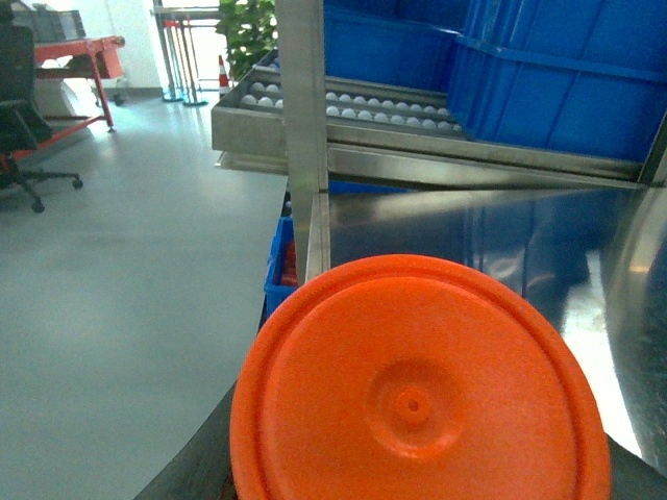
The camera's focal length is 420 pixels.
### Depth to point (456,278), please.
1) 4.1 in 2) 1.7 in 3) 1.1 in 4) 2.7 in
4)

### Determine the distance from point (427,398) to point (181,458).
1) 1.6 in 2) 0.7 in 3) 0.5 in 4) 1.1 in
1)

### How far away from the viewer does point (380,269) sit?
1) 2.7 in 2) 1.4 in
1)

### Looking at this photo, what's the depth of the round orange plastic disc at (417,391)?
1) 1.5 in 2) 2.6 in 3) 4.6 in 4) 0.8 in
2)

